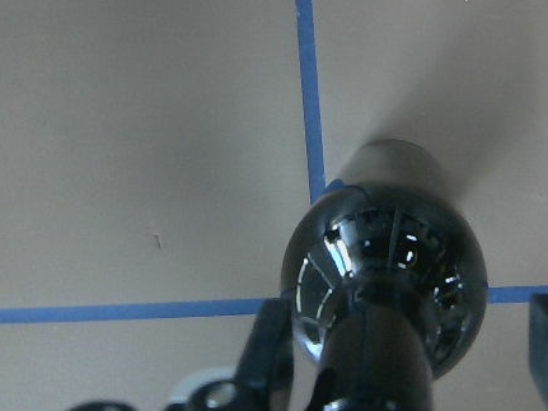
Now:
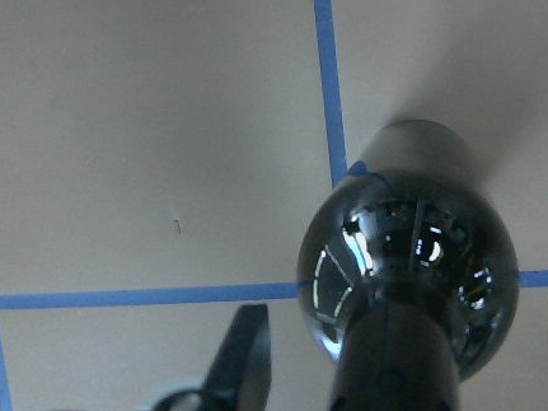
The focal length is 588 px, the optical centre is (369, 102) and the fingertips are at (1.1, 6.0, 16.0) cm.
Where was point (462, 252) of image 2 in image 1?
[435, 258]
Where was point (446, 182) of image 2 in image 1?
[422, 193]
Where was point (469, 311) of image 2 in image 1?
[442, 311]
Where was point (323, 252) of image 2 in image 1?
[305, 260]
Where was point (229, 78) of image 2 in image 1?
[213, 97]
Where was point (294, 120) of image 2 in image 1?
[275, 138]
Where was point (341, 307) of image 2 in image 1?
[322, 309]
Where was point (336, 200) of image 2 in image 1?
[317, 211]
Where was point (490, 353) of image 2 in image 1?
[459, 354]
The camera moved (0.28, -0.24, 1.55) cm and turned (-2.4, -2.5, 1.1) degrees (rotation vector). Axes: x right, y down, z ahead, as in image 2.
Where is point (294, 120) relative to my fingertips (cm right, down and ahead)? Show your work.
Same point in image 1: (275, 138)
Lens distortion: small
Corrected for the turn = (275, 138) rotated by (2.4, 2.5, -1.1) degrees = (302, 115)
Shift in x = 302 - 294 = 8 px, too small to triangulate
Depth by eye ≈ 34.4 cm
Right of the camera = (x - centre x) · depth / focal length = (294 - 369) · 34.4 / 588 = -4.4 cm
Down from the camera = (y - centre y) · depth / focal length = (120 - 102) · 34.4 / 588 = 1.1 cm
Offset = (right, down, depth) - fingertips = (-4.4, 1.1, 34.4) - (1.1, 6.0, 16.0) = (-5.5, -4.9, 18.4) cm
Between the fingers? no
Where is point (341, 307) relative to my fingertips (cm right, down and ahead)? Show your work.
Same point in image 1: (322, 309)
Lens distortion: small
Corrected for the turn = (322, 309) rotated by (2.4, 2.5, -1.1) degrees = (352, 282)
Shift in y = 282 - 307 = -25 px
Pixels from centre = 282 - 102 = 180 px
Depth = (focal length · move down - pixels from centre · move ahead) / shift = (588 · (-0.24) - 180 · 1.55) / (-25) = (-141.12 - 279) / (-25) = -420.12 / (-25) = 16.8 cm
Right of the camera = (x - centre x) · depth / focal length = (341 - 369) · 16.8 / 588 = -0.8 cm
Down from the camera = (y - centre y) · depth / focal length = (307 - 102) · 16.8 / 588 = 5.9 cm
Offset = (right, down, depth) - fingertips = (-0.8, 5.9, 16.8) - (1.1, 6.0, 16.0) = (-1.9, -0.1, 0.8) cm
Between the fingers? maybe
